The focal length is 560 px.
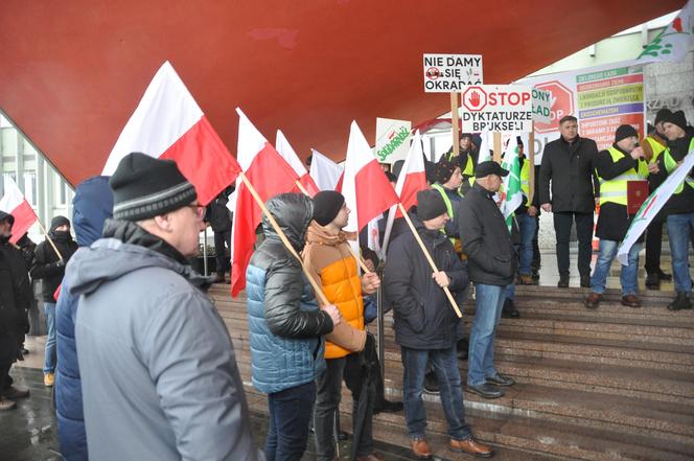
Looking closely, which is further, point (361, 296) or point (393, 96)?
point (393, 96)

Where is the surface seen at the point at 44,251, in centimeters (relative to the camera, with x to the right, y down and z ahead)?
(-353, 24, 651)

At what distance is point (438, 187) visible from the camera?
532 centimetres

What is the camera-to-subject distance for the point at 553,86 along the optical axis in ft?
40.4

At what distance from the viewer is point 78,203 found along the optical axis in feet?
7.73

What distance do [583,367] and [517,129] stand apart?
281 cm

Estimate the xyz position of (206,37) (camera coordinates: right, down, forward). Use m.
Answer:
(-1.92, -2.64, 7.63)

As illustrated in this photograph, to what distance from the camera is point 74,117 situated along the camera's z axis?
777 centimetres

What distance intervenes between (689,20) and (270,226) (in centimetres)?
661

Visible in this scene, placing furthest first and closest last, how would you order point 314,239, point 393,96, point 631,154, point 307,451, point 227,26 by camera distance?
point 393,96, point 227,26, point 631,154, point 307,451, point 314,239

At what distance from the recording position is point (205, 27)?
7.51 metres

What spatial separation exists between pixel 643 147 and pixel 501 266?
2673 millimetres

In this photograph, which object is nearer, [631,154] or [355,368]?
[355,368]

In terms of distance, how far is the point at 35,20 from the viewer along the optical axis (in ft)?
22.4

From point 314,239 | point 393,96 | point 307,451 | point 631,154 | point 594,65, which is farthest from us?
point 594,65

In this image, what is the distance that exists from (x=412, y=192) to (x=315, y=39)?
3934 mm

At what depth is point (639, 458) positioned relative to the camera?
3.69 meters

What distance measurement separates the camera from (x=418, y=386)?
12.9ft

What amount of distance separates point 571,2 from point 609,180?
12.4ft

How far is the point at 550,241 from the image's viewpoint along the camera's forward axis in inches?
509

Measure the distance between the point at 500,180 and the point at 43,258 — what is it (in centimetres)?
522

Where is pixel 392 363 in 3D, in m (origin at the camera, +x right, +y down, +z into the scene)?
(0.46, 1.34, 5.62)

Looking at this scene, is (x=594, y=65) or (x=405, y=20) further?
(x=594, y=65)
